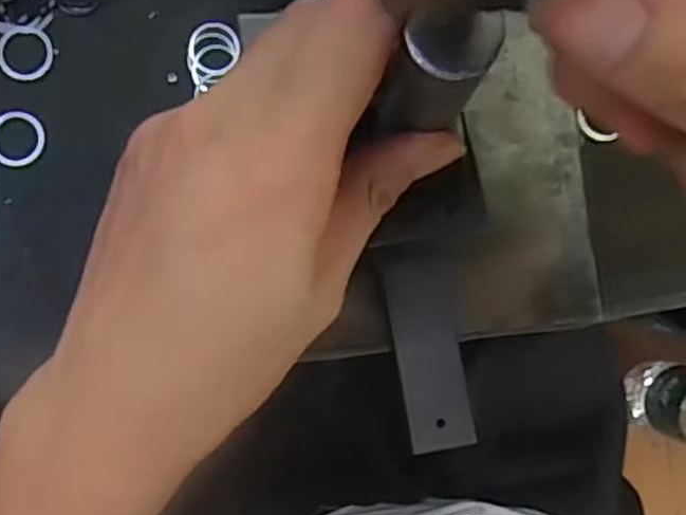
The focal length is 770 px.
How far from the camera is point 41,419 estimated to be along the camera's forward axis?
8.54 inches

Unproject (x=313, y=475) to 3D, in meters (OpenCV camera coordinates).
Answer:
(-0.018, 0.134, 0.471)

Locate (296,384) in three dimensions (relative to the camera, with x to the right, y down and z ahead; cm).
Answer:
(-2.9, 7.9, 47.7)

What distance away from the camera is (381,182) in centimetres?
24.1

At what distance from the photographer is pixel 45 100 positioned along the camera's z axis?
0.354m

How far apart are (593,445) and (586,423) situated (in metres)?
0.016

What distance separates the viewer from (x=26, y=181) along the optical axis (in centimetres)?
35.1

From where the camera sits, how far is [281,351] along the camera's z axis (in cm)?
21.9

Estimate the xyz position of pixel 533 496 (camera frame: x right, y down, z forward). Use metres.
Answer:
(0.117, 0.147, 0.475)

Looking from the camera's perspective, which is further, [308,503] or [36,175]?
[308,503]

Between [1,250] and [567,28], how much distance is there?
11.27 inches

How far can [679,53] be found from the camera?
14.3cm

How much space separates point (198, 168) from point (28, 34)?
0.674 ft

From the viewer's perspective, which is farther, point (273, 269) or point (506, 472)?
point (506, 472)

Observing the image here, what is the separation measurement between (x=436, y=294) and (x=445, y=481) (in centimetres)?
17.8

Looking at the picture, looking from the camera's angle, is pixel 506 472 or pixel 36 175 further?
pixel 506 472

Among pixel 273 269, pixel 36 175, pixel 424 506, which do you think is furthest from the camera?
pixel 424 506

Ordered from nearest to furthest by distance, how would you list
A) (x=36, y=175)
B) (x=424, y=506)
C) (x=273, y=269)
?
(x=273, y=269)
(x=36, y=175)
(x=424, y=506)

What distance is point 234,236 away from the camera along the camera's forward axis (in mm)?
197

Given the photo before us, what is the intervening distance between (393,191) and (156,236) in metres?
0.079

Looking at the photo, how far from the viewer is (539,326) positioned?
1.139 ft

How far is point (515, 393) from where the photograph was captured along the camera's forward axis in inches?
18.27
